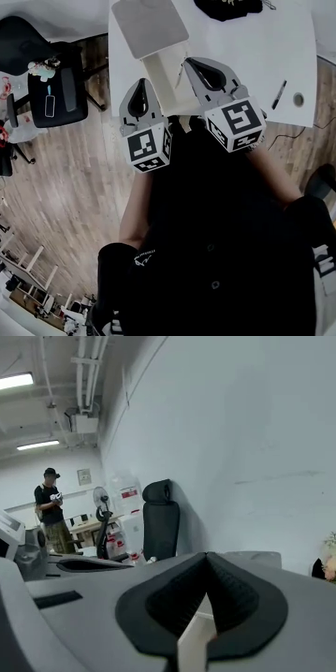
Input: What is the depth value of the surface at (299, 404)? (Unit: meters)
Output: ~0.235 metres
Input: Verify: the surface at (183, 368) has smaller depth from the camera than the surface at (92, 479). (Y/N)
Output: Y
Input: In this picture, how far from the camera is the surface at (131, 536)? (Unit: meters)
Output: ~1.617 metres
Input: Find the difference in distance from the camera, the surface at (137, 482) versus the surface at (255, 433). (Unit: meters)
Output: ~1.287 metres
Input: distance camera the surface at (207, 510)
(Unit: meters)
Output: ~0.754 metres
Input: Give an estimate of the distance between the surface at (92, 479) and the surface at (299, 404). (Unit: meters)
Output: ~5.425 metres
